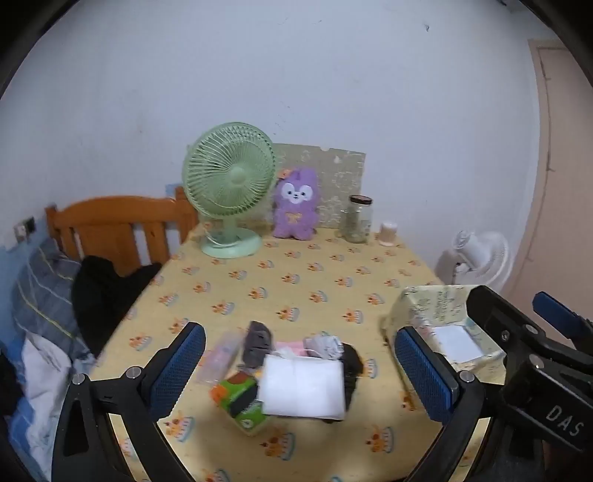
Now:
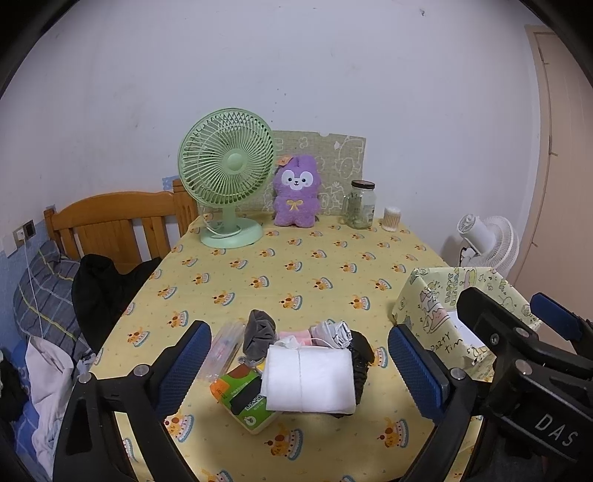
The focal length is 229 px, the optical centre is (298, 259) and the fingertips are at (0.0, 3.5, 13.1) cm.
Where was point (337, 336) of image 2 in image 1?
[329, 348]
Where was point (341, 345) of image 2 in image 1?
[332, 356]
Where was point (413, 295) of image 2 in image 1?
[402, 312]
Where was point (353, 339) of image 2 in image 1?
[344, 352]
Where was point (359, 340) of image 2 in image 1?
[350, 352]
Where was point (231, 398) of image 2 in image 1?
[229, 402]
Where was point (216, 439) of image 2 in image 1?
[214, 440]
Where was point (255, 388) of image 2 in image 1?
[252, 394]
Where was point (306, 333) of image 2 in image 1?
[300, 344]
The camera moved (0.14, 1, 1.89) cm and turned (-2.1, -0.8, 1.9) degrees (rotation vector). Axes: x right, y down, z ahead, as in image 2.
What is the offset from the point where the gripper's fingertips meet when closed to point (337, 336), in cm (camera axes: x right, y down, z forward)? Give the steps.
In image 1: (329, 348)
Lens distortion: small
Corrected for the turn = (329, 348) rotated by (2.1, 0.8, -1.9) degrees = (335, 338)
Parallax in x = 335 − 337 = -2 px, too small to triangulate
Depth by eye ≈ 22.2 cm
Right of the camera ≈ 3.9 cm
Down from the camera ≈ 7.9 cm
From the fingertips = (right, down, depth) − fingertips = (3.9, 7.9, 22.2) − (0.0, 3.5, 13.1) = (3.9, 4.4, 9.1) cm
Would closing now pinch that exact spot? no
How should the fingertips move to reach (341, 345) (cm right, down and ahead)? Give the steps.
In image 1: (332, 356)
Lens distortion: small
Corrected for the turn = (332, 356) rotated by (2.1, 0.8, -1.9) degrees = (338, 345)
Parallax in x = 338 − 341 = -3 px, too small to triangulate
Depth by eye ≈ 22.4 cm
Right of the camera ≈ 4.4 cm
Down from the camera ≈ 8.9 cm
From the fingertips = (right, down, depth) − fingertips = (4.4, 8.9, 22.4) − (0.0, 3.5, 13.1) = (4.4, 5.4, 9.3) cm
Would closing now pinch that exact spot? no
